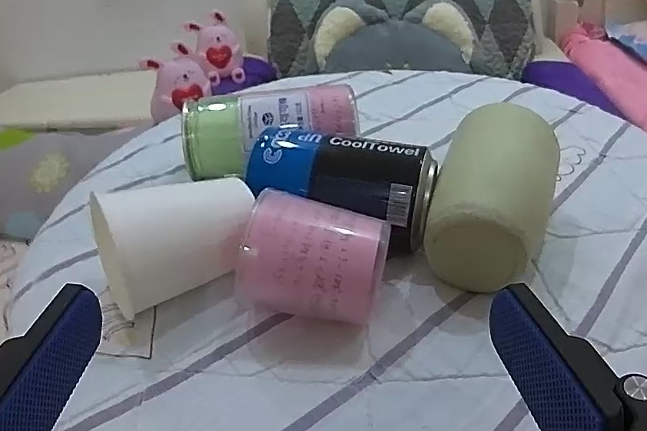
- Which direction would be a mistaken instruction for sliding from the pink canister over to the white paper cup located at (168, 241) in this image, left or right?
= right
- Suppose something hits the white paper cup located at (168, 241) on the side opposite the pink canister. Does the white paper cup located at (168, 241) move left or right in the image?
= right
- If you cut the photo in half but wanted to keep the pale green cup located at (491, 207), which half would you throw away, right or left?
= left
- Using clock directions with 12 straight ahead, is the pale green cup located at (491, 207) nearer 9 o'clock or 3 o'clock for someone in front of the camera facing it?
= 9 o'clock
